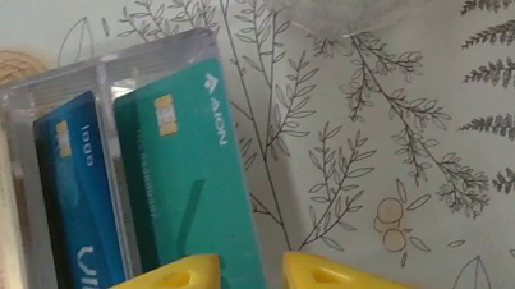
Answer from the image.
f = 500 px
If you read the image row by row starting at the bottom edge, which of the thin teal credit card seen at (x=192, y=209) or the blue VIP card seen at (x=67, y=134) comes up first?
the thin teal credit card
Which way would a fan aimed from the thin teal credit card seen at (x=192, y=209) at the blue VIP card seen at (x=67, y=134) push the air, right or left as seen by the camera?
left
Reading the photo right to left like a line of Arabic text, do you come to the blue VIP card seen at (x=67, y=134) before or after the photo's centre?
after
